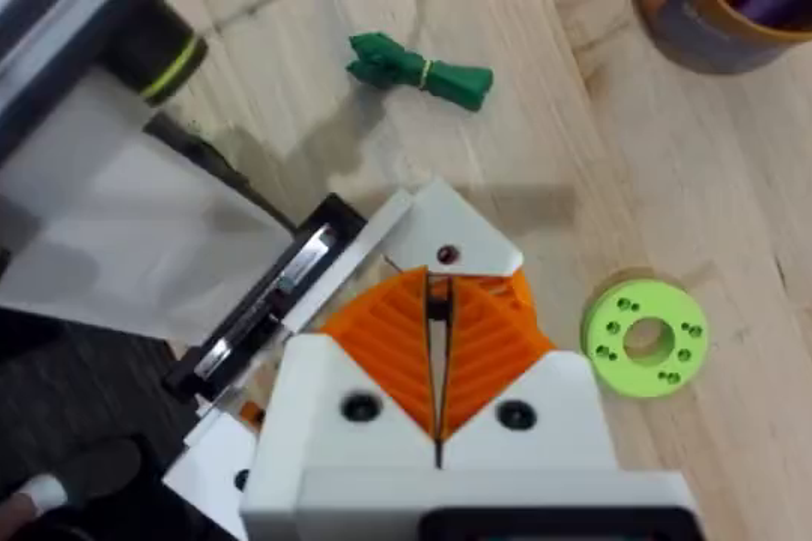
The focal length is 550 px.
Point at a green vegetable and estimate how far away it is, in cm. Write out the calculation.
Pixel: (417, 68)
Edges: (353, 51), (484, 94)
Apparent size = √((484 − 353)² + (94 − 51)²) = 138 px
Physical size ≈ 9.2 cm
Depth = focal length × physical size / apparent size = 550 × 9.2 / 138 = 36.7 cm
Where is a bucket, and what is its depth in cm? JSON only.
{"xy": [731, 30], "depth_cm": 33.1}
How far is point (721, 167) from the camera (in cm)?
40.2
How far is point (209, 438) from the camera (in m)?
0.23
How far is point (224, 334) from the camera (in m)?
0.21
